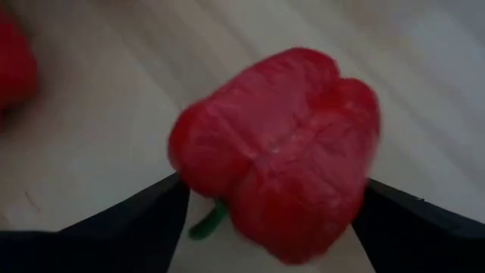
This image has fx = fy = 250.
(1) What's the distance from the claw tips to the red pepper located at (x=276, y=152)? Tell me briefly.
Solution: Approximately 3.6 centimetres.
